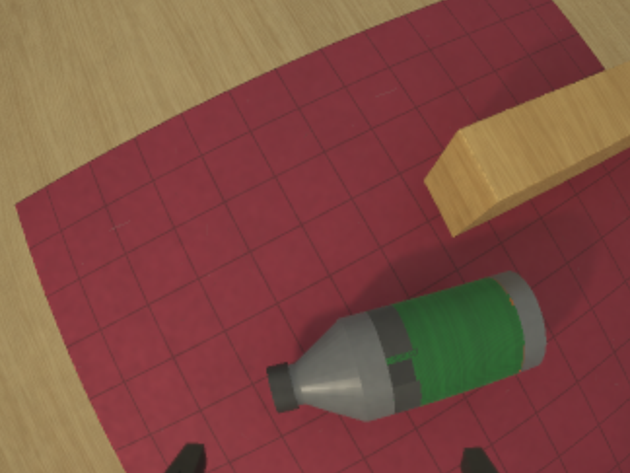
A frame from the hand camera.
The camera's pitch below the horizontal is 77°.
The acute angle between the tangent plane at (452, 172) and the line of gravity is 0°.
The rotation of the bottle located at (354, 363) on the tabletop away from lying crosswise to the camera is 14°.
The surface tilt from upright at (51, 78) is 90°.
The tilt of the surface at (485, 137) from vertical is 90°.
